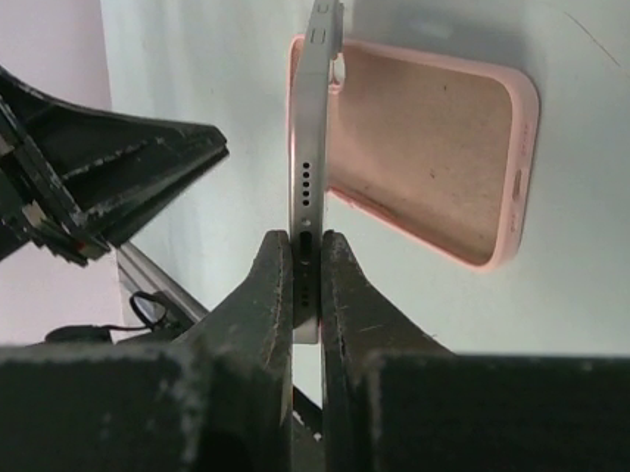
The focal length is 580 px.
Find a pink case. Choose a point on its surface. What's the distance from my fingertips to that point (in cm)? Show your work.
Where the fingertips would meet: pixel (308, 236), depth ≈ 14.9 cm
Pink case: pixel (432, 131), depth ≈ 24.0 cm
Ahead = object depth - fingertip depth = 24.0 - 14.9 = 9.1 cm
Right of the fingertips ≈ 5.1 cm
Down from the fingertips ≈ -3.3 cm
Distance = sqrt(ahead^2 + right^2 + down^2) = sqrt(9.1^2 + 5.1^2 + (-3.3)^2) = 10.9 cm
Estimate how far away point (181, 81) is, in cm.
49.5
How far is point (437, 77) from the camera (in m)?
0.233
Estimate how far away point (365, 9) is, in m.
0.269
